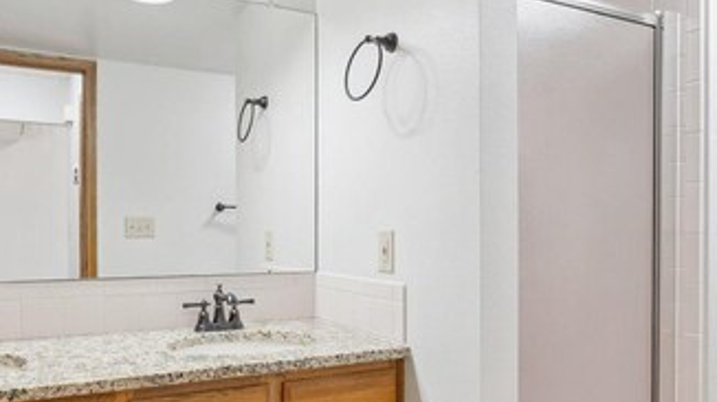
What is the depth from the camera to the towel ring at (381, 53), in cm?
196.8
